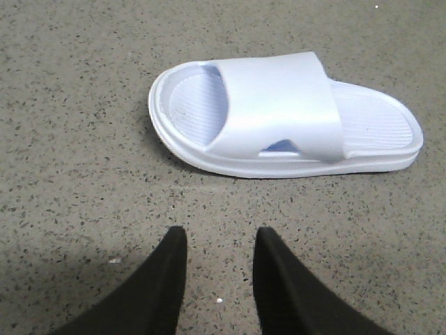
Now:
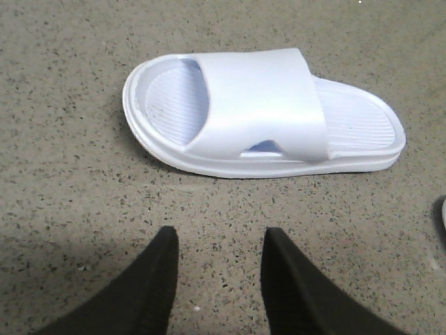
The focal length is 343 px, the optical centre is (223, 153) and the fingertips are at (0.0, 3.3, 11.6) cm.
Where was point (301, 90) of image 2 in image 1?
[317, 92]
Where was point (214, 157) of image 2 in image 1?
[234, 157]
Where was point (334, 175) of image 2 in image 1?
[351, 175]
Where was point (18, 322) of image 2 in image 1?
[57, 307]
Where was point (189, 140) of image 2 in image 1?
[209, 141]
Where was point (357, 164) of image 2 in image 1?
[375, 164]
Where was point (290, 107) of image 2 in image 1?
[306, 108]
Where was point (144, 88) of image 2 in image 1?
[167, 94]
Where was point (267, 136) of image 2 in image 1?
[284, 136]
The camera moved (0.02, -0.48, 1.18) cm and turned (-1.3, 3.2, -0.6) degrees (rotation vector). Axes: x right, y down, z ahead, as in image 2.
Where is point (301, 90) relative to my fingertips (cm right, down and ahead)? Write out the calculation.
In image 1: (317, 92)
Lens distortion: small
With the camera's turn undone = (317, 92) rotated by (1.3, -3.2, 0.6) degrees = (298, 86)
Parallax in y = 86 - 90 = -4 px, too small to triangulate
Estimated depth ≈ 23.2 cm
Right of the camera = (x - centre x) · depth / focal length = (301 - 223) · 23.2 / 343 = 5.3 cm
Down from the camera = (y - centre y) · depth / focal length = (90 - 153) · 23.2 / 343 = -4.3 cm
From the fingertips = (right, down, depth) - fingertips = (5.3, -4.3, 23.2) - (0.0, 3.3, 11.6) = (5.3, -7.6, 11.6) cm
Is that point where the fingertips would close? no
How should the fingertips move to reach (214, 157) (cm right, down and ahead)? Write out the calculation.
In image 1: (234, 157)
Lens distortion: small
With the camera's turn undone = (234, 157) rotated by (1.3, -3.2, 0.6) degrees = (215, 149)
Parallax in y = 149 - 157 = -8 px, too small to triangulate
Estimated depth ≈ 21.6 cm
Right of the camera = (x - centre x) · depth / focal length = (214 - 223) · 21.6 / 343 = -0.6 cm
Down from the camera = (y - centre y) · depth / focal length = (157 - 153) · 21.6 / 343 = 0.3 cm
From the fingertips = (right, down, depth) - fingertips = (-0.6, 0.3, 21.6) - (0.0, 3.3, 11.6) = (-0.6, -3.0, 10.0) cm
Is that point where the fingertips would close? no
